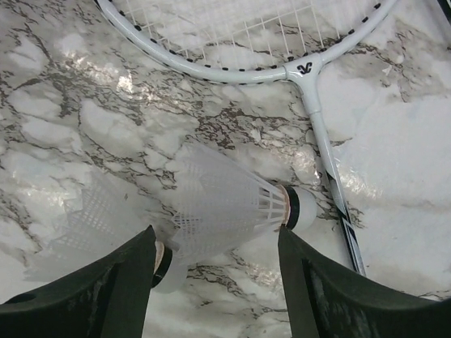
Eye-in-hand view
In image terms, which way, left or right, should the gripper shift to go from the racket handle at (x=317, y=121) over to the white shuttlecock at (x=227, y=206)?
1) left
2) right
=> 1) left
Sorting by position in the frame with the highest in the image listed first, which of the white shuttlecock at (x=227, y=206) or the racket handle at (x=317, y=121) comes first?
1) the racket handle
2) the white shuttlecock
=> 1) the racket handle
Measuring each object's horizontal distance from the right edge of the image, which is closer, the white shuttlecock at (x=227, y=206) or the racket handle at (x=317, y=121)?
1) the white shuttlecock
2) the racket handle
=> 2) the racket handle
